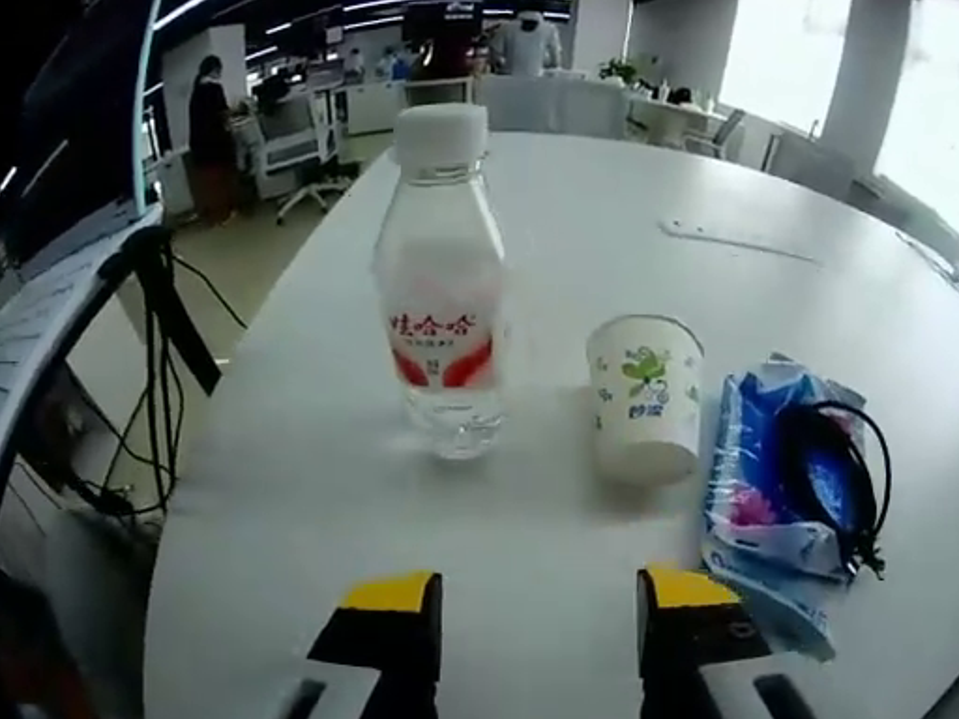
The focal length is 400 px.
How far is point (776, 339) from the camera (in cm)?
32.9
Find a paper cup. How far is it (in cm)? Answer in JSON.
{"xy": [643, 356], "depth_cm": 20.2}
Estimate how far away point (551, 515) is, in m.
0.204
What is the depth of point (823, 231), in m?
0.632
